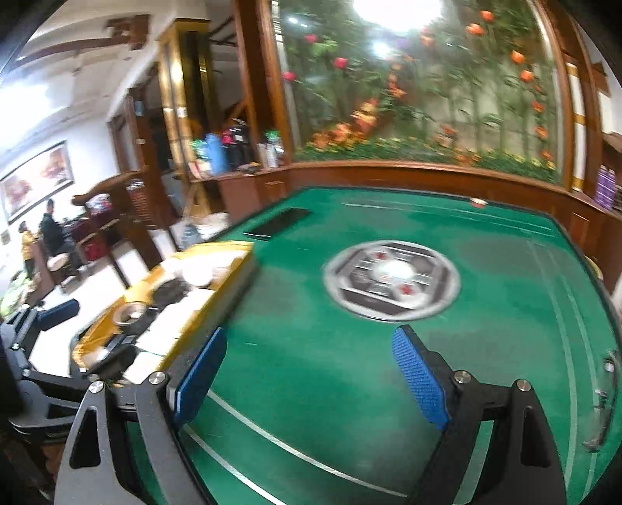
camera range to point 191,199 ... 209.4 cm
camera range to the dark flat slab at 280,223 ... 53.0 cm
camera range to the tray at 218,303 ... 27.5 cm
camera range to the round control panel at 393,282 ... 30.7 cm
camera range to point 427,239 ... 39.4 cm
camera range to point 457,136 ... 98.2 cm
